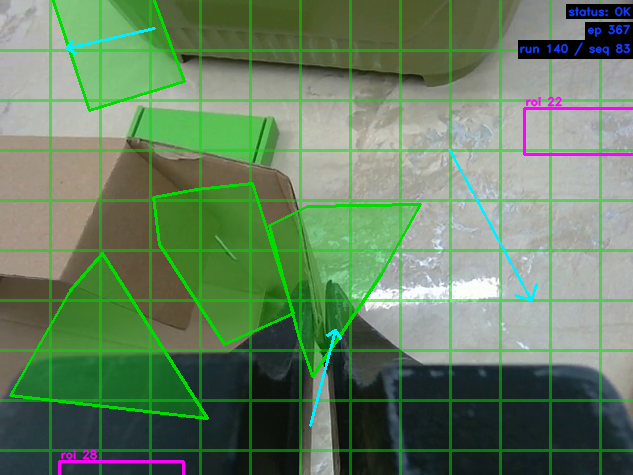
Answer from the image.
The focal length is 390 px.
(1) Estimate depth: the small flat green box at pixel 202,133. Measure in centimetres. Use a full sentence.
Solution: The camera sees the small flat green box at pixel 202,133 at a depth of 32.8 cm.
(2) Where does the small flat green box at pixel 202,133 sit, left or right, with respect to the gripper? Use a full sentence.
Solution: Horizontally, the small flat green box at pixel 202,133 is offset from the gripper to the left.
